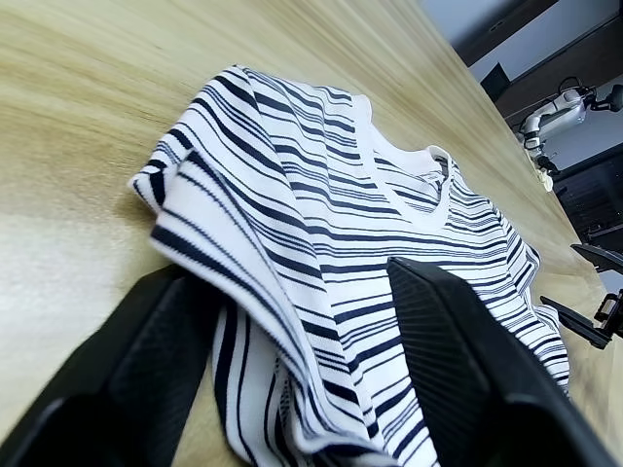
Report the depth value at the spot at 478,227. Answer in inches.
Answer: Depth: 11.3 in.
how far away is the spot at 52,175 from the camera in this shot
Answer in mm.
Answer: Depth: 85 mm.
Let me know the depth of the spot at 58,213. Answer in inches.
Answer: I'd estimate 3.3 in.
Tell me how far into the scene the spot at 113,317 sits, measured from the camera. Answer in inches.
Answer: The spot at 113,317 sits about 2.4 in away.
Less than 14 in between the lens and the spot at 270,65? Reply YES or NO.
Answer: YES.
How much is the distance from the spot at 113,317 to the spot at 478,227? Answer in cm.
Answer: Around 30.6 cm, point to point.
